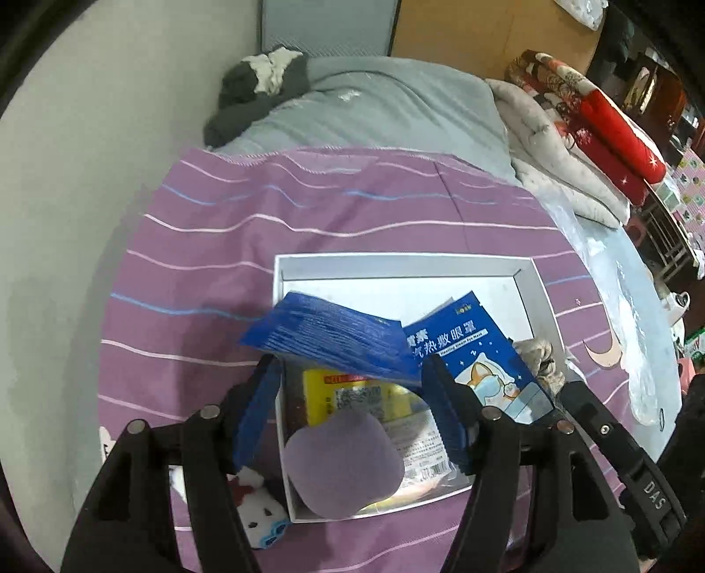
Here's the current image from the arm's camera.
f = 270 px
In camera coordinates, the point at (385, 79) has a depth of 477 millimetres.
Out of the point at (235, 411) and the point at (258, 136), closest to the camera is the point at (235, 411).
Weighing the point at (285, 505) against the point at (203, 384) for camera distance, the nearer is the point at (285, 505).
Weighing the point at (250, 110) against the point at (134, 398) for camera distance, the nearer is the point at (134, 398).
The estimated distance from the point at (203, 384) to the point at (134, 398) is 55 millimetres.
